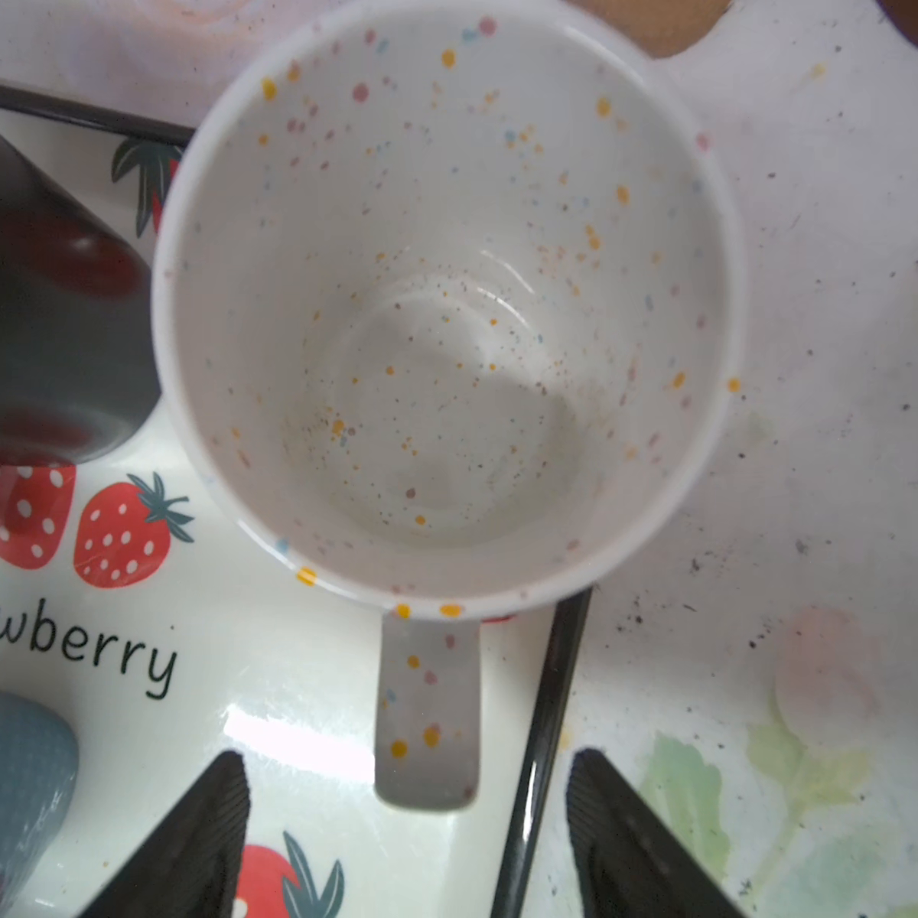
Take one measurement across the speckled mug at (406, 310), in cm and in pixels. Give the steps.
Physical size ~ 8.8 cm
Edge pixels: (152, 310), (744, 310)
Size in the image = 744 - 152 = 592 px
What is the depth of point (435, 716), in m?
0.083
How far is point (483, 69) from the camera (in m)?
0.084
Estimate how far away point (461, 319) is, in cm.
16.6
